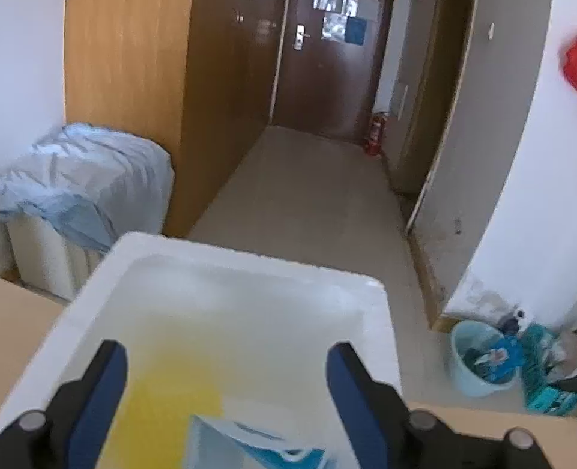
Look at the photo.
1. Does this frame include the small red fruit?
no
